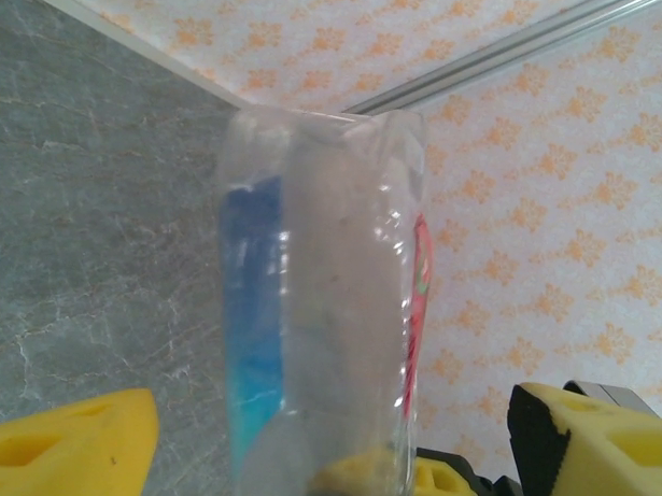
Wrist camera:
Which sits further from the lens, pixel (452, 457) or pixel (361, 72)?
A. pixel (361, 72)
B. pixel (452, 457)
A. pixel (361, 72)
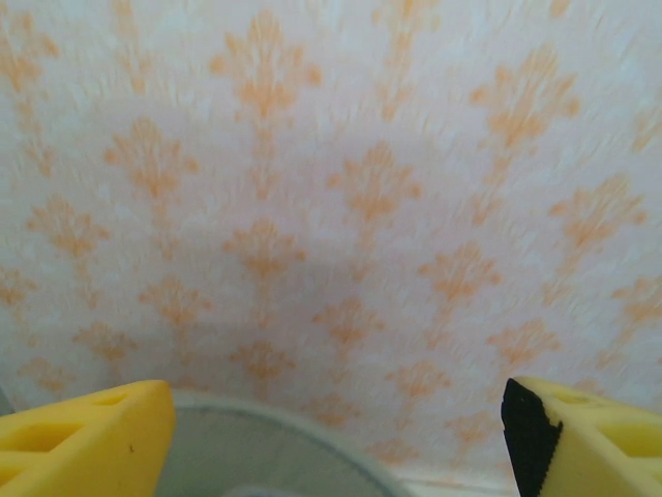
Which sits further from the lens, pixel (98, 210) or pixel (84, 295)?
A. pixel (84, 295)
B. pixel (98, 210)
A. pixel (84, 295)
